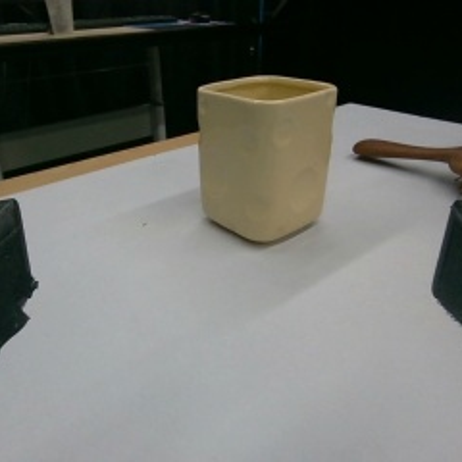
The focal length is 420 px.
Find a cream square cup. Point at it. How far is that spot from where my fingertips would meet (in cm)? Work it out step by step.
Where the fingertips would meet: at (222, 213), depth: about 10.8 cm
Cream square cup: at (264, 112), depth: about 26.9 cm
Forward = object depth - fingertip depth = 26.9 - 10.8 = 16.1 cm
Right of the fingertips: about 3.4 cm
Down from the fingertips: about -7.2 cm
Total distance = sqrt(forward^2 + right^2 + down^2) = sqrt(16.1^2 + 3.4^2 + (-7.2)^2) = 18.0 cm
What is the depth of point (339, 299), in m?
0.267
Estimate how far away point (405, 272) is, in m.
0.290
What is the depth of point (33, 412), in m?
0.198
